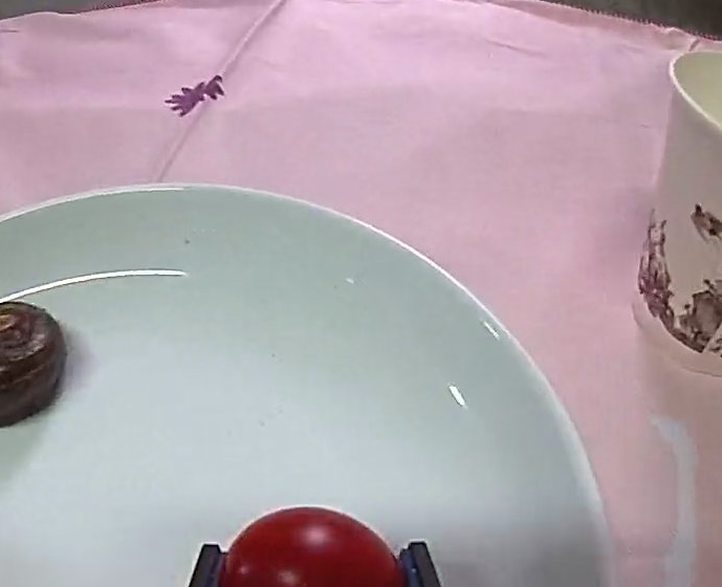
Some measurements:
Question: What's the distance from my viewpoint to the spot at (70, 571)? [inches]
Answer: 5.5 inches

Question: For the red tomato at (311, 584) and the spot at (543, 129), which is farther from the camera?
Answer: the spot at (543, 129)

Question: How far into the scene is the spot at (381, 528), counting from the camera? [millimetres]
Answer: 147 millimetres

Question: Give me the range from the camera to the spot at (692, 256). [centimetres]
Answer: 16.3 centimetres

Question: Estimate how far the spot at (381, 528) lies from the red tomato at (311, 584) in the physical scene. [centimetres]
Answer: 5.4 centimetres

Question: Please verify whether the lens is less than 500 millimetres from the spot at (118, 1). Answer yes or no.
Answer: no

